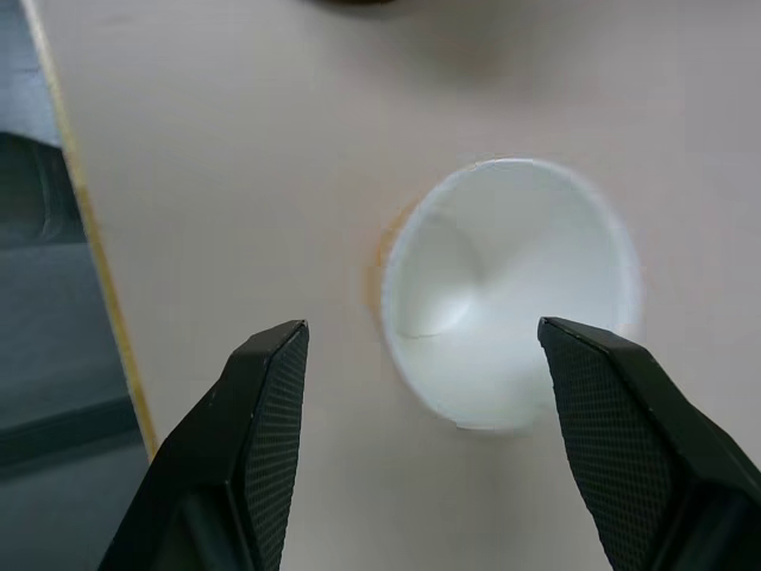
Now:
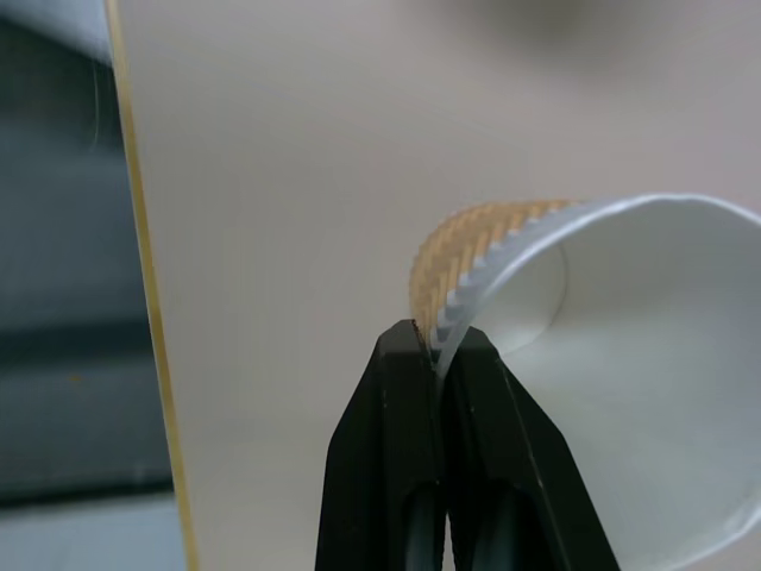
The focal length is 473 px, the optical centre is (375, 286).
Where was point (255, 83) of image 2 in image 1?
[236, 170]
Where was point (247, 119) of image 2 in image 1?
[234, 203]
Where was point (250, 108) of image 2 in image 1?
[234, 193]
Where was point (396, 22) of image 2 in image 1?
[359, 94]
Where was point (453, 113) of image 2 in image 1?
[424, 168]
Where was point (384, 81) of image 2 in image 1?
[356, 149]
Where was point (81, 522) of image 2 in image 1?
out of view
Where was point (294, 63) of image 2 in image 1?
[270, 146]
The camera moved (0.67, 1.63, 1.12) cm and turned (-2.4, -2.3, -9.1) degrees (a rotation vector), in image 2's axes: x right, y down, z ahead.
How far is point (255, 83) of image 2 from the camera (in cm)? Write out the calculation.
Match in image 1: (236, 170)
Lens distortion: small
Corrected for the turn = (236, 170) rotated by (2.4, 2.3, 9.1) degrees = (276, 131)
Shift in y = 131 - 83 = 48 px
Pixels from centre = 131 - 286 = -155 px
Depth = (focal length * move down - pixels from centre * move ahead) / shift = (473 * 1.63 - (-155) * 1.12) / 48 = (770.99 - (-173.6)) / 48 = 944.59 / 48 = 19.7 cm
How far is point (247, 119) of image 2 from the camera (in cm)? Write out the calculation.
Match in image 1: (234, 203)
Lens distortion: small
Corrected for the turn = (234, 203) rotated by (2.4, 2.3, 9.1) degrees = (270, 164)
Shift in y = 164 - 119 = 45 px
Pixels from centre = 164 - 286 = -122 px
Depth = (focal length * move down - pixels from centre * move ahead) / shift = (473 * 1.63 - (-122) * 1.12) / 45 = (770.99 - (-136.64)) / 45 = 907.63 / 45 = 20.2 cm
